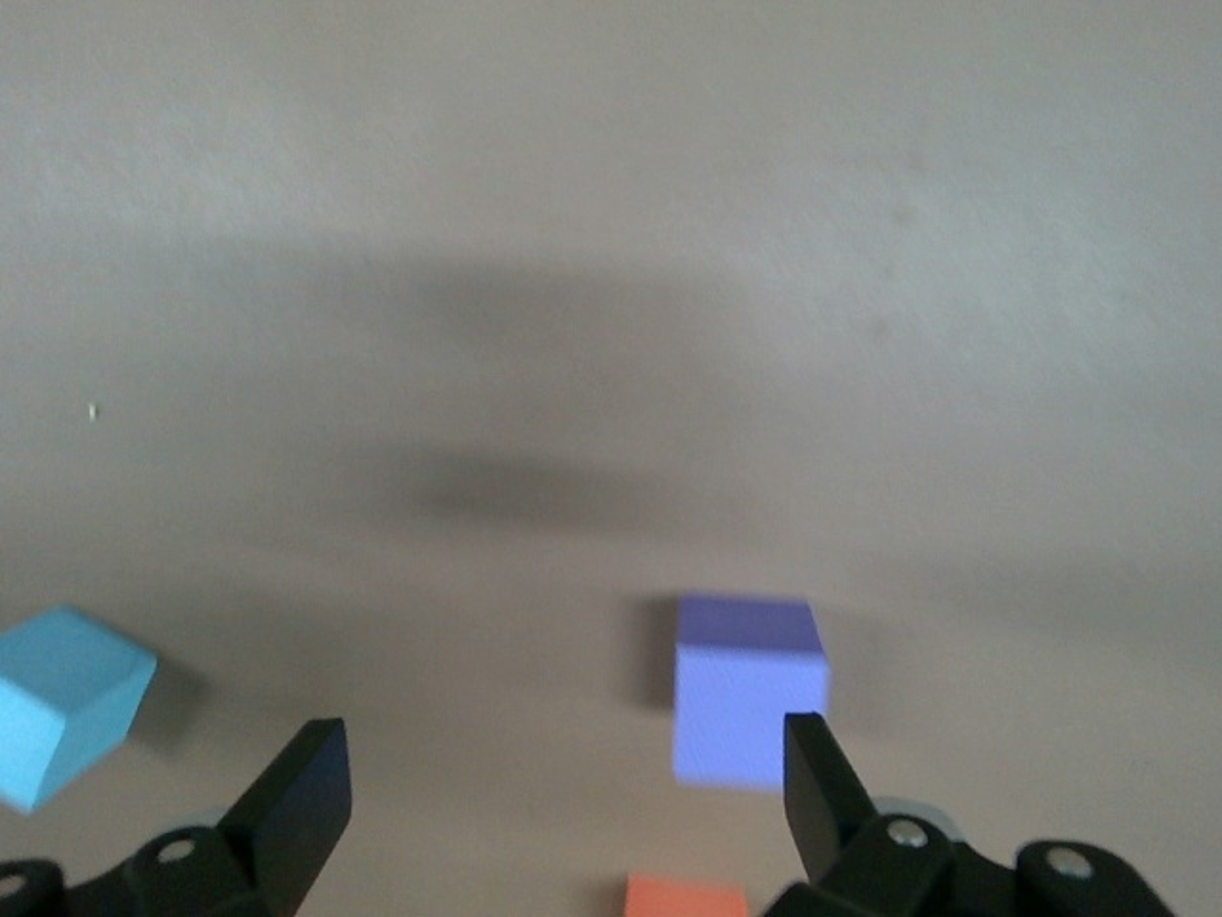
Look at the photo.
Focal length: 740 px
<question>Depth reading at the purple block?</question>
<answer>300 millimeters</answer>
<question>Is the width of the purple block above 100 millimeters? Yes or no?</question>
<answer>No</answer>
